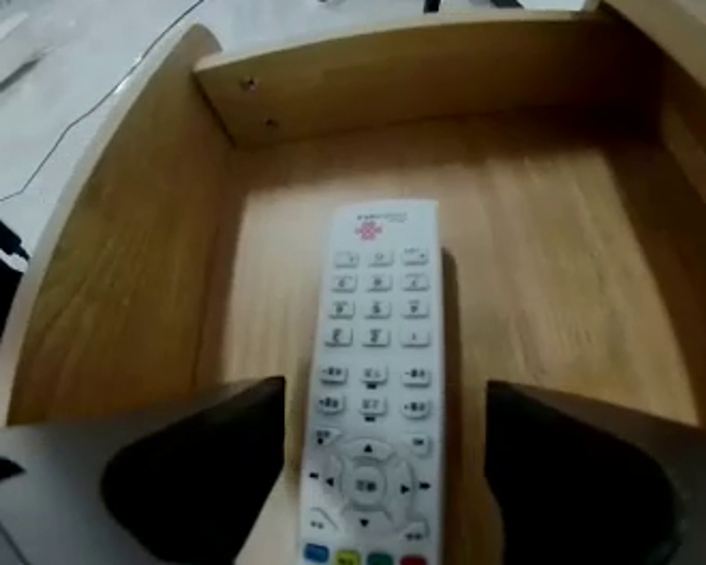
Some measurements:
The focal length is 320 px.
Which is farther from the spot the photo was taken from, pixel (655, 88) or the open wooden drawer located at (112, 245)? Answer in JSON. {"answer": "pixel (655, 88)"}
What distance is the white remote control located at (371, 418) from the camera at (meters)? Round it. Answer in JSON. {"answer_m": 0.11}
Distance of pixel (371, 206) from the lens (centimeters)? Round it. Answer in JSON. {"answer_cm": 14}
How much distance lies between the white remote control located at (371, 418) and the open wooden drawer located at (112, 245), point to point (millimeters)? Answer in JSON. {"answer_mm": 116}
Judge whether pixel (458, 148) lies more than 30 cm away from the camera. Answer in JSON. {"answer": false}
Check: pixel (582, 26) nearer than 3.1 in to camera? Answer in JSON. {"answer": false}
